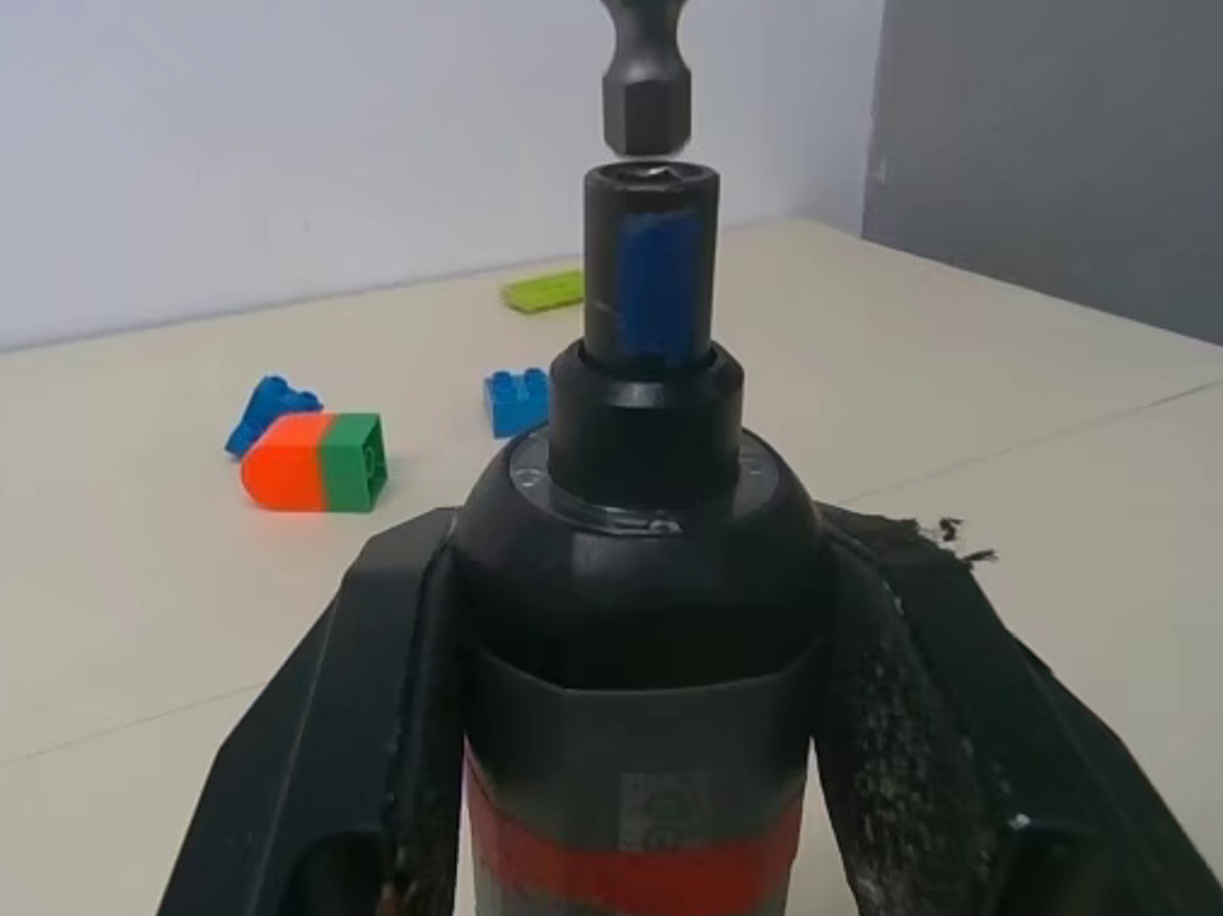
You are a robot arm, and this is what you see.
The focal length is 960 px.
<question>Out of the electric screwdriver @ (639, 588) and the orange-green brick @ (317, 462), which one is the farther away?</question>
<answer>orange-green brick</answer>
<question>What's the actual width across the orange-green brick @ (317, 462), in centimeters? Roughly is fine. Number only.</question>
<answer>6</answer>
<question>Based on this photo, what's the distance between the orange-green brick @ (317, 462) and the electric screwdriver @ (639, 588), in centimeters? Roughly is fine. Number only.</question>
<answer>31</answer>
